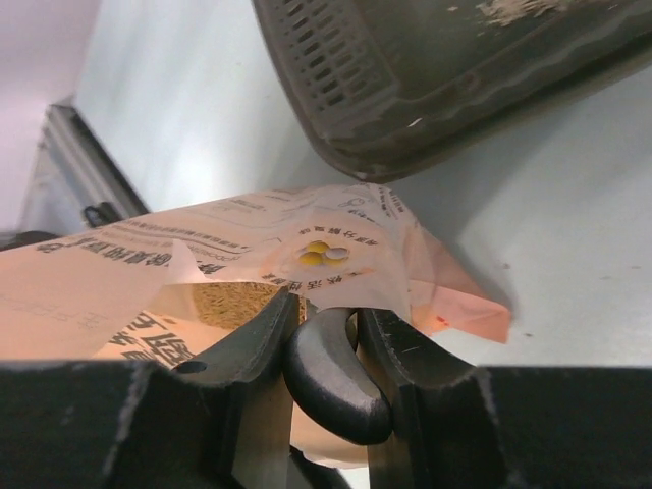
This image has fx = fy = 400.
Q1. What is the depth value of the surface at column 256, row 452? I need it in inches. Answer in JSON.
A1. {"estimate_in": 2.7}

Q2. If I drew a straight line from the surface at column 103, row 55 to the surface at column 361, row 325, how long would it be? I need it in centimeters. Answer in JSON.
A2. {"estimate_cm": 58.3}

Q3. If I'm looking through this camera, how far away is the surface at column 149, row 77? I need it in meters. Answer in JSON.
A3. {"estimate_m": 0.474}

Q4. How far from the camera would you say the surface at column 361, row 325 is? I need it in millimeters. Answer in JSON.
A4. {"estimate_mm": 116}

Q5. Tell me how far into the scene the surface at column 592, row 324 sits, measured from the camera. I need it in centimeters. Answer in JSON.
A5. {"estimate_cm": 24.8}

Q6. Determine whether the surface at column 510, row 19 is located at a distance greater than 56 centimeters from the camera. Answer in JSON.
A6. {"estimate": false}

